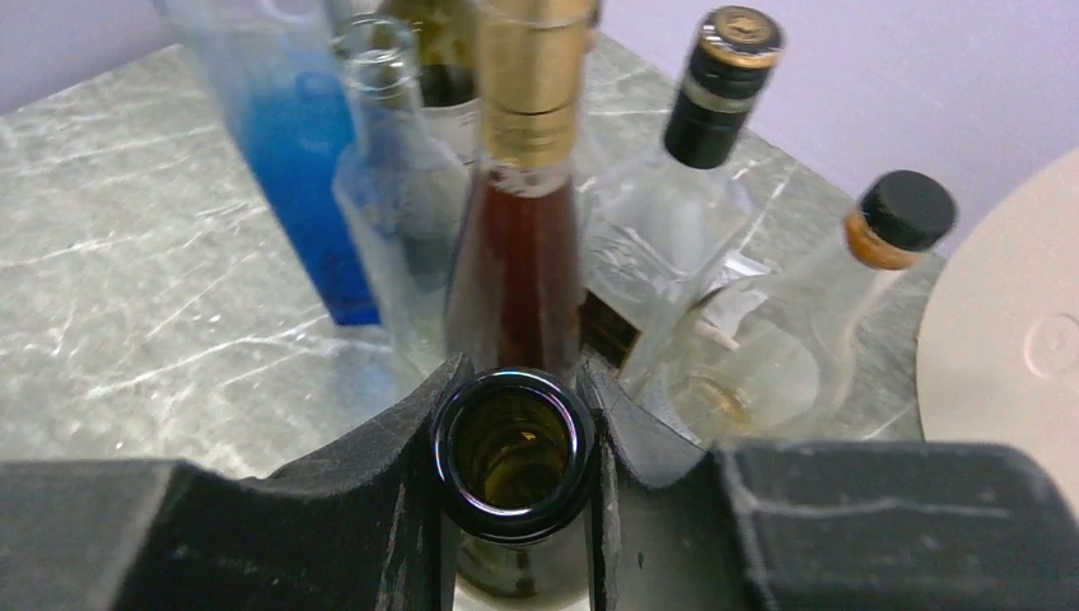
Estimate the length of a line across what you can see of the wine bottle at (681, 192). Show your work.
Physical size ≈ 5.9 cm
Opposite edges: (632, 158), (740, 232)
Apparent size = √((740 - 632)² + (232 - 158)²) = 131 px
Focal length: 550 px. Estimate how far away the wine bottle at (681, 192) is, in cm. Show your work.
Depth = focal length · physical size / apparent size = 550 · 5.9 / 131 = 24.8 cm
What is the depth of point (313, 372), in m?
0.399
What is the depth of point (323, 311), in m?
0.424
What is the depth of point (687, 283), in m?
0.253
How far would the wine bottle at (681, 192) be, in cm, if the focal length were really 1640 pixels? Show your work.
Depth = focal length · physical size / apparent size = 1640 · 5.9 / 131 = 73.9 cm
